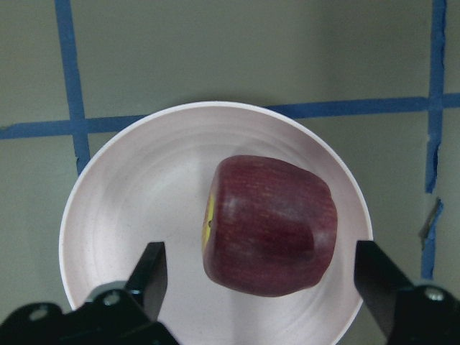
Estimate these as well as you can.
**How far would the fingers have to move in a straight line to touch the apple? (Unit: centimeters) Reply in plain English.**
1.5 cm.

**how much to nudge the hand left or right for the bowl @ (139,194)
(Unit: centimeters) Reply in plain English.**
It comes to 7.7 cm left.

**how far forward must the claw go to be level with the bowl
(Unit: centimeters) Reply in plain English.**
The bowl is 6.7 cm ahead.

